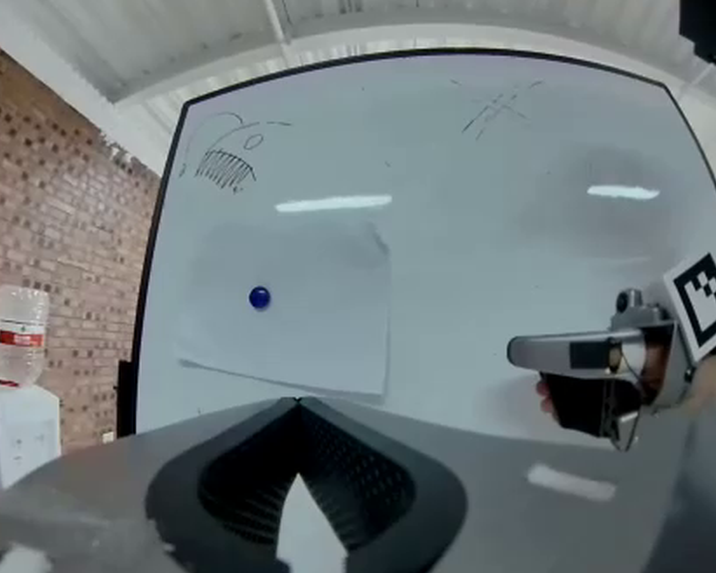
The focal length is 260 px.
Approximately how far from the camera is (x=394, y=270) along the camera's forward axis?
0.326 meters

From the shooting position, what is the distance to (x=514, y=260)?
1.044 ft

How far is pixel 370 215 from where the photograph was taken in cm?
33.4

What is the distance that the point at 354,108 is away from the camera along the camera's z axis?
35.4cm

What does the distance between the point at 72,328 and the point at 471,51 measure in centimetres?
197.6

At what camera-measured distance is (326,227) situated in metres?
0.334

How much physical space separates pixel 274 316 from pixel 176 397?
19.9 centimetres

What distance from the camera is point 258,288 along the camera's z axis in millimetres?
327

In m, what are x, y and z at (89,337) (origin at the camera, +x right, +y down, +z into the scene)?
(-1.548, 0.355, 1.039)

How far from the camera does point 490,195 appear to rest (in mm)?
330

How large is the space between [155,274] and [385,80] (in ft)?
1.602

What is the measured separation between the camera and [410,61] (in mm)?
357

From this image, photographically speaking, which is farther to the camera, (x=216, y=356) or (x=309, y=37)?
(x=309, y=37)

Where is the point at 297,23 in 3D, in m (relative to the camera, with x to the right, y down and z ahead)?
(-0.216, -1.317, 0.931)

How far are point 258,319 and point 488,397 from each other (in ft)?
0.965

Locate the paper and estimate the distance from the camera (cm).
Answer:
(298, 319), 32.1 cm

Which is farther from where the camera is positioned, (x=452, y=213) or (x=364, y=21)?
(x=364, y=21)

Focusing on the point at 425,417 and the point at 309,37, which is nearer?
the point at 425,417
